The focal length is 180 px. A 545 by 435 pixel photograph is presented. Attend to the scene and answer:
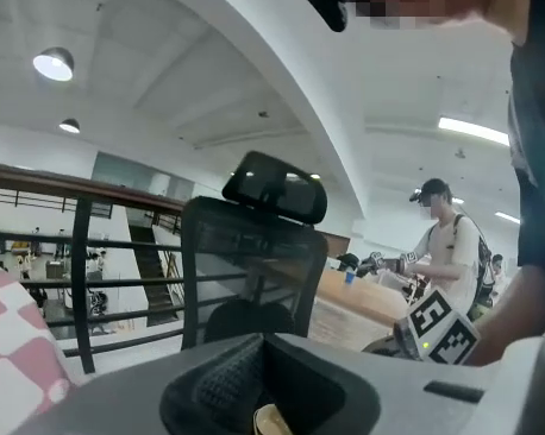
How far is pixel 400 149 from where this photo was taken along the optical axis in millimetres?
3453

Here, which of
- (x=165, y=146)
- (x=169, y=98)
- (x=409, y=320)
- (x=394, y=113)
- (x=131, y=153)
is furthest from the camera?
(x=165, y=146)

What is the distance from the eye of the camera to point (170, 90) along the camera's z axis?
3538mm

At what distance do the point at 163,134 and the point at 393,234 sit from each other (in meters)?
8.06

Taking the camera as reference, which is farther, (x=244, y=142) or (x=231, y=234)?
(x=244, y=142)

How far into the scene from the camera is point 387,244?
4.88m

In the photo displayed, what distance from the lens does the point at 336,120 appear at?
210.2 centimetres

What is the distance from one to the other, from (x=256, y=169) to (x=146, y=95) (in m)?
5.47

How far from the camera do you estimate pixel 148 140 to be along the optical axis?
200.06 inches

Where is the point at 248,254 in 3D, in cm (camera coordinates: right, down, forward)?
(-7.1, 10.8, 50.5)

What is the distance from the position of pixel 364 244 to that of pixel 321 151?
13.277 feet

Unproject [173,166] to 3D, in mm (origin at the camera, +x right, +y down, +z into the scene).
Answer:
(-3556, -1930, 5990)

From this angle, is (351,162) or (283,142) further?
(283,142)

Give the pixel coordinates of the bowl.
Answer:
(274,428)

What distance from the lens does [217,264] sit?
1.476ft

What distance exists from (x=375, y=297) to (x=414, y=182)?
4997 millimetres

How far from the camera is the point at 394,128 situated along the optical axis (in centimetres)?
297.8

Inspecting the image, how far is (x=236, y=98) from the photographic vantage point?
3.65 metres
